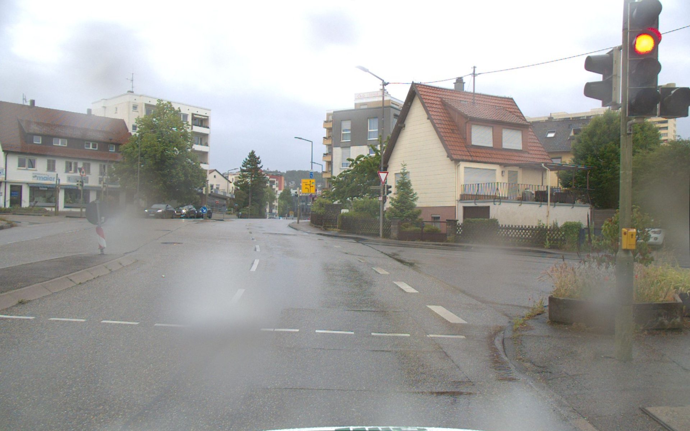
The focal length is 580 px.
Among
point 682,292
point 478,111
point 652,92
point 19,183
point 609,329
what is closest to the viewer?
point 652,92

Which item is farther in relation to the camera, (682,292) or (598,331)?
(682,292)

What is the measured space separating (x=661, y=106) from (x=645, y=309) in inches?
100

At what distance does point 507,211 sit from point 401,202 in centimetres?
573

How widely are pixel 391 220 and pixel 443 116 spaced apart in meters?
6.93

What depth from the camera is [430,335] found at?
735 centimetres

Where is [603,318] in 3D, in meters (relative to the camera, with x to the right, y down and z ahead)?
(3.08, 1.24, 7.08)

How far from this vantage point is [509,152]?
35.4 meters

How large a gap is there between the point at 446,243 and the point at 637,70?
72.6 ft

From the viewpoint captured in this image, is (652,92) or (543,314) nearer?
(652,92)

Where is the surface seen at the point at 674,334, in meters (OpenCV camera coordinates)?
(3.81, 1.37, 6.82)

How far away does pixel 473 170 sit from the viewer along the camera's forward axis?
110 feet

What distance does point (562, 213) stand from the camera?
32.7m

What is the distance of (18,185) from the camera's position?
6852cm

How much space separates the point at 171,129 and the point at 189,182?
684 cm

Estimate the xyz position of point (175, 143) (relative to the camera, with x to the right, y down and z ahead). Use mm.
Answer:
(-21678, -8066, 71820)

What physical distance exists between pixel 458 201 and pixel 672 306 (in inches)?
1035

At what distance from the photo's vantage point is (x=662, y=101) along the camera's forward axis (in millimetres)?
5507

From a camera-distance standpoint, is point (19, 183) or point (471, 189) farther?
point (19, 183)

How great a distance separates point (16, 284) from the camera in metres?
9.52

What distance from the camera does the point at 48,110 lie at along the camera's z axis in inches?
2982

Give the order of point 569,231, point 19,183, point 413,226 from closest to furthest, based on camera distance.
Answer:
point 569,231 → point 413,226 → point 19,183

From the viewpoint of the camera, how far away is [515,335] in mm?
6977
